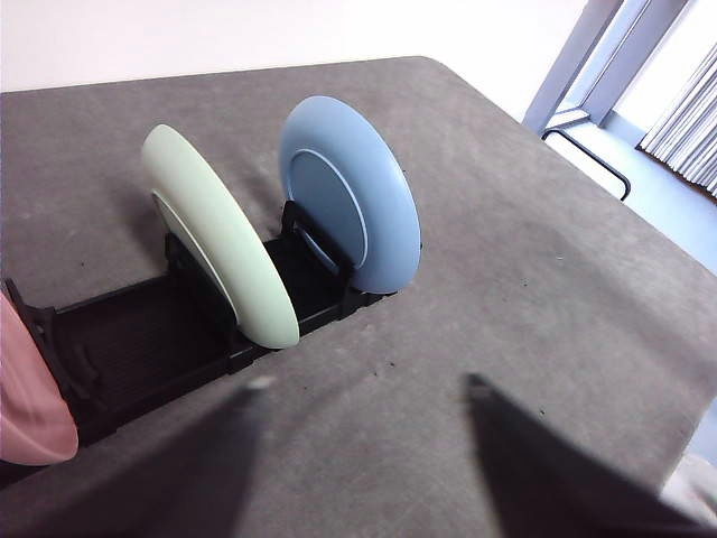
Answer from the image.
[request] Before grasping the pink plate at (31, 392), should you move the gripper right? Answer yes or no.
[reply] No
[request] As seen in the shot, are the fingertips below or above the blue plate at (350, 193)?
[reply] Below
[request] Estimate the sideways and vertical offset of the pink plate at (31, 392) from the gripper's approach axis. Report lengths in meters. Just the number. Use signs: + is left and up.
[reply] (0.219, -0.121)
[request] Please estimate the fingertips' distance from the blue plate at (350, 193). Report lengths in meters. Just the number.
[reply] 0.302
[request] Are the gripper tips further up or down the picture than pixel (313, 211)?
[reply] Down
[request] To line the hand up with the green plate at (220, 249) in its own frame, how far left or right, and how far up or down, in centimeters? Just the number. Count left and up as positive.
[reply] (9.5, -3.1)
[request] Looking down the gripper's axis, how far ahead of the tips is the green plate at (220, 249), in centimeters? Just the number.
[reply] 20.4
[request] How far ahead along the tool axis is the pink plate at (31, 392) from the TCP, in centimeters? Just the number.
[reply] 17.8
